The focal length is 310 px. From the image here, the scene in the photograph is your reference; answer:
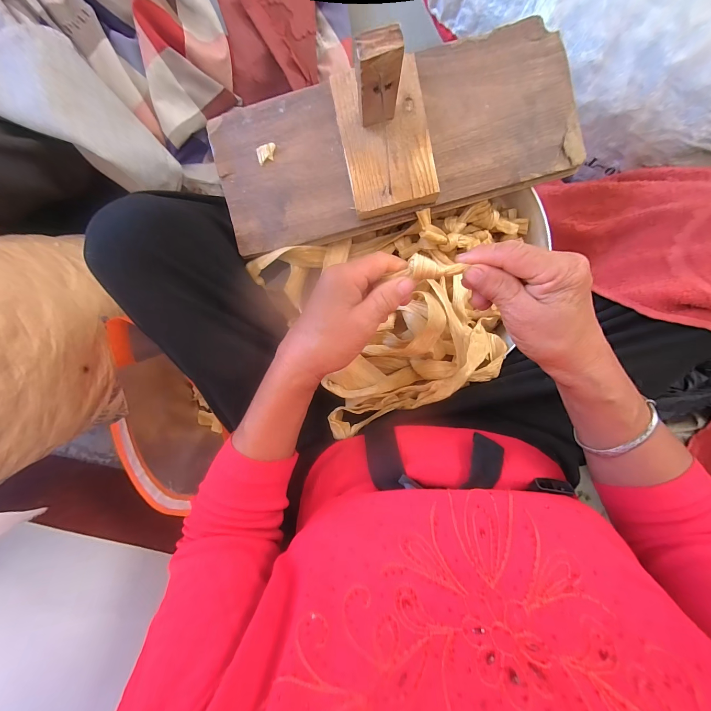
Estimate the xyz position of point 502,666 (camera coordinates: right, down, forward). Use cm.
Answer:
(7.1, 14.9, 15.1)

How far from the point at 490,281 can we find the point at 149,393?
516 mm

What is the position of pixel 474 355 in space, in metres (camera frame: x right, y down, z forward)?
(0.138, -0.001, 0.359)

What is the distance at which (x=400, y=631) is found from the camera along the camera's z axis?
0.18 m

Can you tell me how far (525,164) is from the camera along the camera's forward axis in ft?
1.09

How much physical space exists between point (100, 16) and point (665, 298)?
83.5 cm

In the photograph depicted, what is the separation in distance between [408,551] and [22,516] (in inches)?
17.77

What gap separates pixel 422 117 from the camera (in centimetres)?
31.6

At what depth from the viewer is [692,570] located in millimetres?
214

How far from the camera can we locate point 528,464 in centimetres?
28.9

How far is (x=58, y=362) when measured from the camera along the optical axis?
398mm

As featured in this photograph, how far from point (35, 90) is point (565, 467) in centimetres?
82.3

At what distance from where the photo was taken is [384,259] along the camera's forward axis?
0.25 meters

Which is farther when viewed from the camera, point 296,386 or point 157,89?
point 157,89

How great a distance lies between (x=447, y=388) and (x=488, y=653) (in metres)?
0.21

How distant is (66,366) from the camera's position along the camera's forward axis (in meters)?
0.41

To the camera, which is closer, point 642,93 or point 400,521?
point 400,521

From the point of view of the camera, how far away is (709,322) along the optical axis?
298mm

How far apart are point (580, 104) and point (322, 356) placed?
52.3 centimetres

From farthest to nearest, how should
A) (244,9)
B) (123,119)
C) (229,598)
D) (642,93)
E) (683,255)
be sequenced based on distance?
(244,9)
(123,119)
(642,93)
(683,255)
(229,598)

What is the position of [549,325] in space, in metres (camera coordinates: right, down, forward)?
(0.137, -0.021, 0.218)

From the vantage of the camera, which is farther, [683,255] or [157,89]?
[157,89]

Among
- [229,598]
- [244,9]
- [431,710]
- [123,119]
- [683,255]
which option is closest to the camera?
[431,710]
